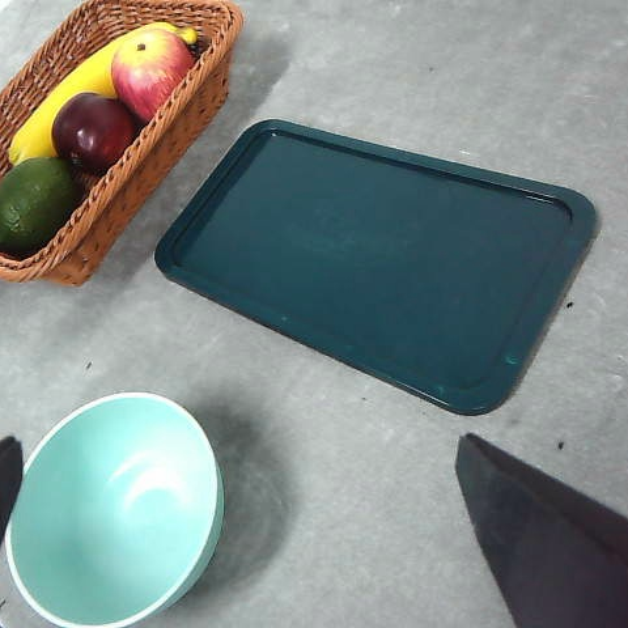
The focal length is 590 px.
forward gap from the gripper tips along the tool axis to the dark teal tray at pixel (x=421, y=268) (cm):
25.7
lateral correction for the dark teal tray (cm; use signs: + is right):
11.6
